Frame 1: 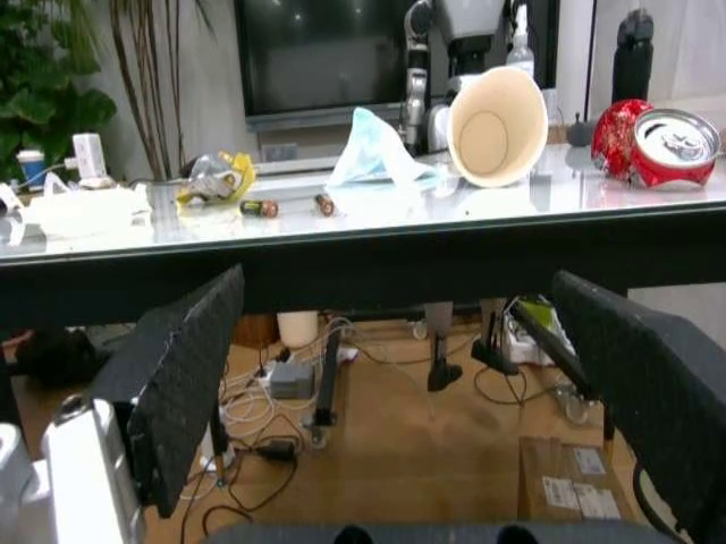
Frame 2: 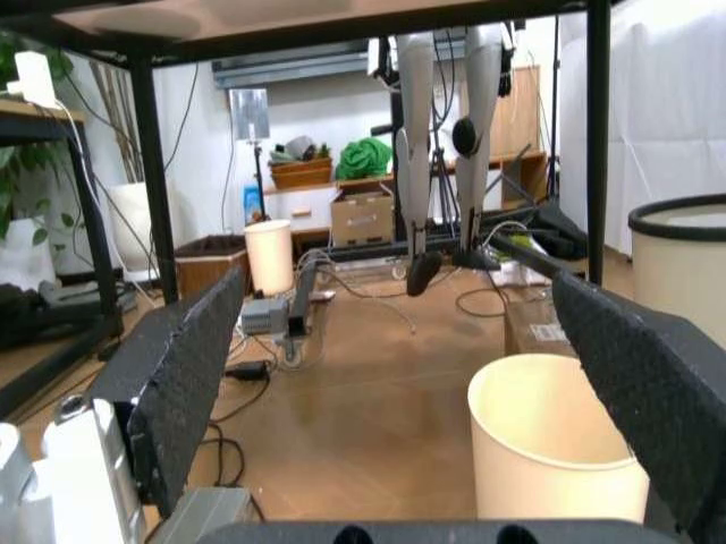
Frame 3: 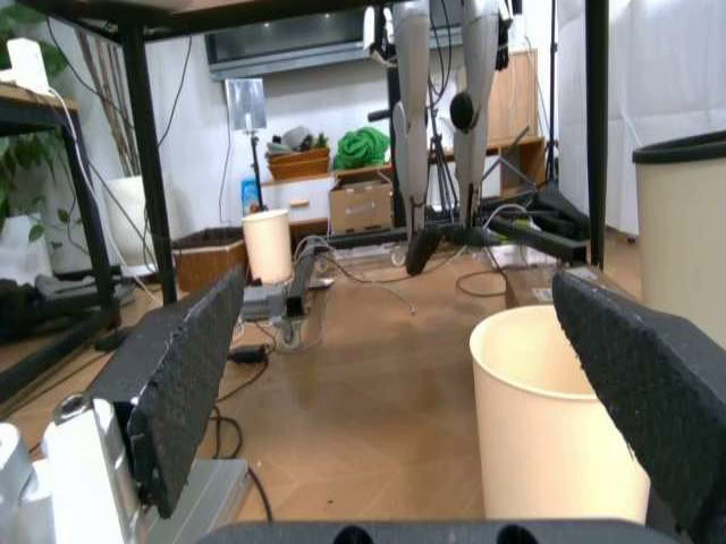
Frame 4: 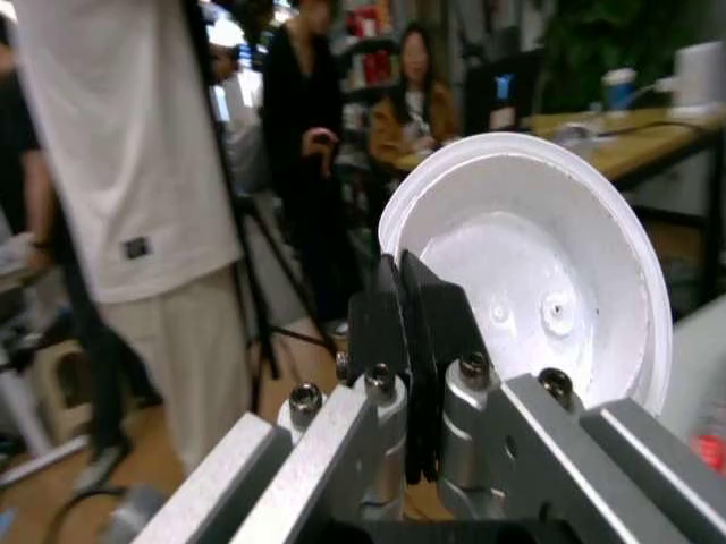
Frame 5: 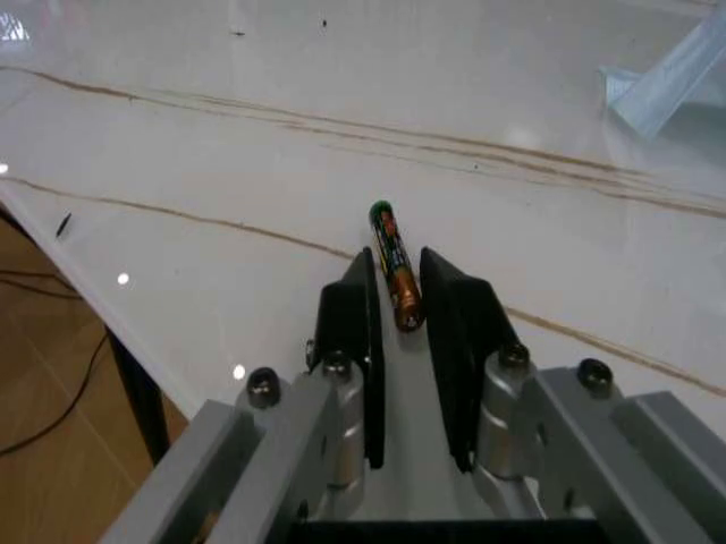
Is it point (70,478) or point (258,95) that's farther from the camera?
Point (70,478)

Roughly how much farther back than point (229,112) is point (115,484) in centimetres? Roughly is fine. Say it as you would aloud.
Sixty-five centimetres

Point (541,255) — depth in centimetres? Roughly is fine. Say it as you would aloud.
Thirteen centimetres

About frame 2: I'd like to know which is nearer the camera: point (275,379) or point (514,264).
Point (275,379)

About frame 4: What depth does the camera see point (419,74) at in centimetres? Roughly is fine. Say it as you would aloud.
Two hundred eight centimetres

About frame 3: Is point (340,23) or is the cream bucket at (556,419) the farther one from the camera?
Point (340,23)

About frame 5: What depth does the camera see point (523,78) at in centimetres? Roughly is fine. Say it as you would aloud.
Twenty-one centimetres

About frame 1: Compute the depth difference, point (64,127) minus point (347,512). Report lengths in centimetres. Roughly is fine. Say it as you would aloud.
One hundred eight centimetres

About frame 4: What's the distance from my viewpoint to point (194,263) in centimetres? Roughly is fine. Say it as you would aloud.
Seventy-seven centimetres

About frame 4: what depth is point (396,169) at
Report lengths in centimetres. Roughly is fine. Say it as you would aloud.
Two hundred five centimetres

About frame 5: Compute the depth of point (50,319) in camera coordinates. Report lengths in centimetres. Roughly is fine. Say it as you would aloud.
One hundred nine centimetres

